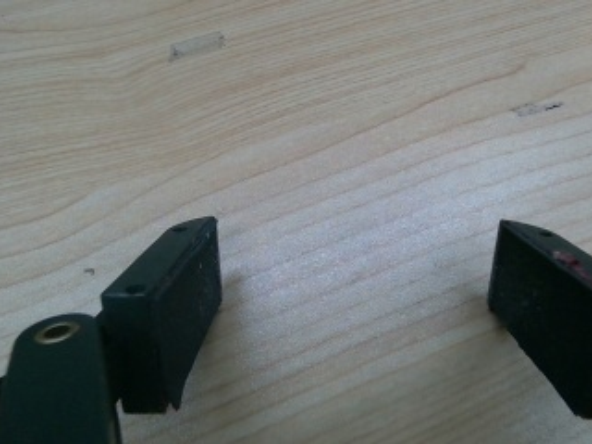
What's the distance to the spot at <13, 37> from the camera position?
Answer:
6.4 inches
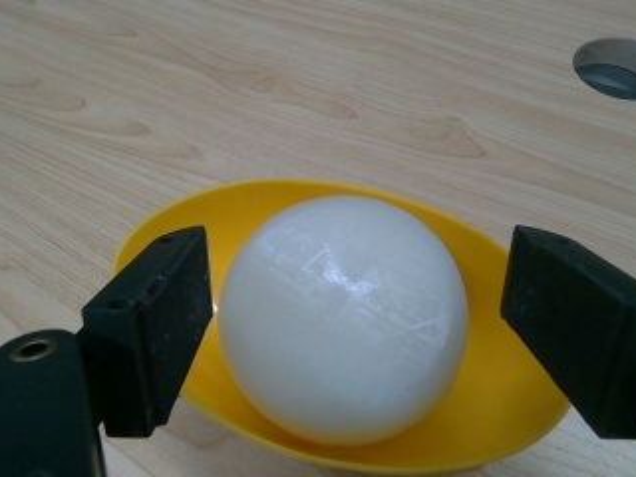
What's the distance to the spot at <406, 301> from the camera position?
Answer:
4.1 inches
